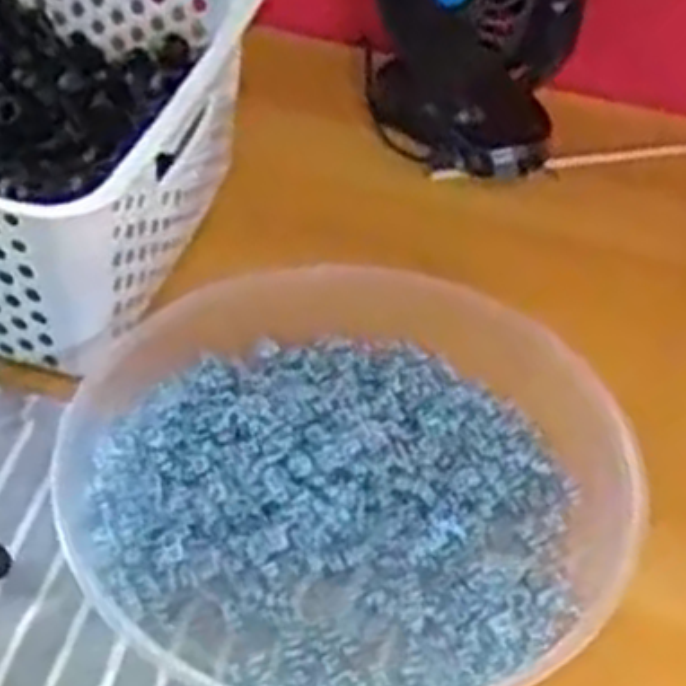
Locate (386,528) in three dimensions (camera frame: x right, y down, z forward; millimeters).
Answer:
(18, 76, 547)

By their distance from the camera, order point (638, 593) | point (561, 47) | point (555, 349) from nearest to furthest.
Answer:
point (638, 593), point (555, 349), point (561, 47)

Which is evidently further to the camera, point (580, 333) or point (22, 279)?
point (580, 333)

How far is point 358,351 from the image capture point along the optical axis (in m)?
0.612

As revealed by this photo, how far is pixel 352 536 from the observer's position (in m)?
0.544

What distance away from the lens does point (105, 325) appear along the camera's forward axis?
59.2cm

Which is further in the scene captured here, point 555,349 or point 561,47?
point 561,47

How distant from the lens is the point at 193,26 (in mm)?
684

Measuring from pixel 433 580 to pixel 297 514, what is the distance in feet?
0.202

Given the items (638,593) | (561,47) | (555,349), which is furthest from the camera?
(561,47)

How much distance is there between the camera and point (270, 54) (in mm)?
726

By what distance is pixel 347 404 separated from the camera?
58.4cm

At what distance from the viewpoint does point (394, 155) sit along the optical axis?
72.7 centimetres

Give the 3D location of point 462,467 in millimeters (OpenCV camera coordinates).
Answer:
(50, 53, 571)

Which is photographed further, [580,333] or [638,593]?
[580,333]

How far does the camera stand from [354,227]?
728mm

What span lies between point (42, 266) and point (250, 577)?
0.515 ft

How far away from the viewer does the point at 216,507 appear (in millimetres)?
548

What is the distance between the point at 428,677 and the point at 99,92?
34.8 cm

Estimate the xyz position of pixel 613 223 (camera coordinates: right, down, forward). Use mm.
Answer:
(142, -62, 734)

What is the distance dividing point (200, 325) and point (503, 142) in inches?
8.32

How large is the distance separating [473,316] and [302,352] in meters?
0.077

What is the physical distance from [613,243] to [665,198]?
4.0 centimetres
